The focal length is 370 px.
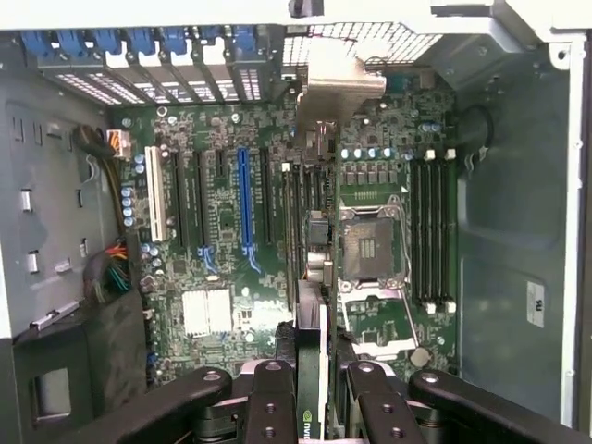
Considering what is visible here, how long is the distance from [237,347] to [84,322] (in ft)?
0.515

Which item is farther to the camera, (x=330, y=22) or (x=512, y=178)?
(x=512, y=178)

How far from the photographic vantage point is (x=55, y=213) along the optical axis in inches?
9.83

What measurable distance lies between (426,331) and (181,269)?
0.827 feet

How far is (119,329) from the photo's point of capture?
281 millimetres

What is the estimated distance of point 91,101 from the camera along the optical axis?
0.998 feet

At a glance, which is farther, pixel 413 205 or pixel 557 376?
pixel 413 205

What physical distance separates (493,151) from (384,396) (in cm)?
27.2

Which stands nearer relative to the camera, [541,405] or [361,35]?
[361,35]

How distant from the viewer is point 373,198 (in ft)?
1.161

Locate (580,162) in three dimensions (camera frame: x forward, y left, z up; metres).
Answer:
(0.209, -0.165, 0.037)

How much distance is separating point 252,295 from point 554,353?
24.2cm

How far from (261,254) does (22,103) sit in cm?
21.4

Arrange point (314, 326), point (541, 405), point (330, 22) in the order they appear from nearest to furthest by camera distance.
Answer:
point (314, 326) < point (330, 22) < point (541, 405)

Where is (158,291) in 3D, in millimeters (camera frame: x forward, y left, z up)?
(349, 131, -63)

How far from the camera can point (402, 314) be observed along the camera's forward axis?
14.39 inches

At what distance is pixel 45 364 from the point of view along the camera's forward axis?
21.5 centimetres

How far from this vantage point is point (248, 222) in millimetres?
339

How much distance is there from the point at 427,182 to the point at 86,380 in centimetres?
32.4

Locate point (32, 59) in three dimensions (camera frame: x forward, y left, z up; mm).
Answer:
(224, 163, 104)

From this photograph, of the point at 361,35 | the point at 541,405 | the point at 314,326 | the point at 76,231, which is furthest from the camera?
the point at 76,231

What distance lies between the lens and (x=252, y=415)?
3.15 inches

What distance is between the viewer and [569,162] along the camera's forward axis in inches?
8.25
